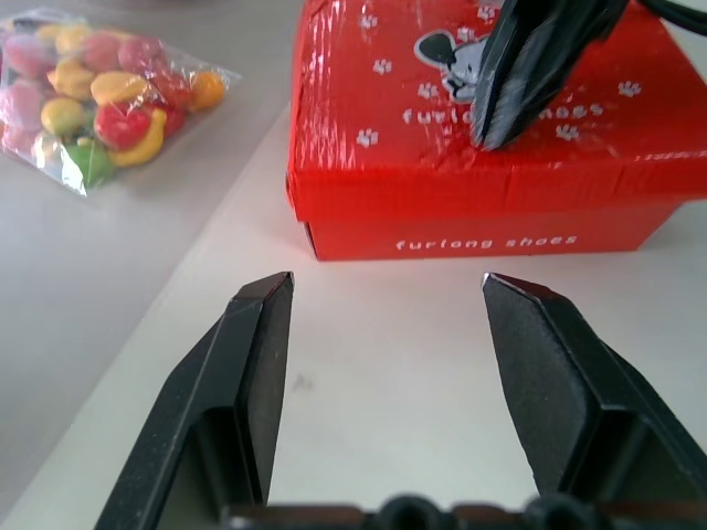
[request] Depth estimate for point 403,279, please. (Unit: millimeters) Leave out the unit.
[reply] 251
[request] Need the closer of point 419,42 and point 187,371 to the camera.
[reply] point 187,371
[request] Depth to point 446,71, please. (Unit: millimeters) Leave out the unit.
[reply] 218
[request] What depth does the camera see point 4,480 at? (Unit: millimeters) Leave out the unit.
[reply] 219
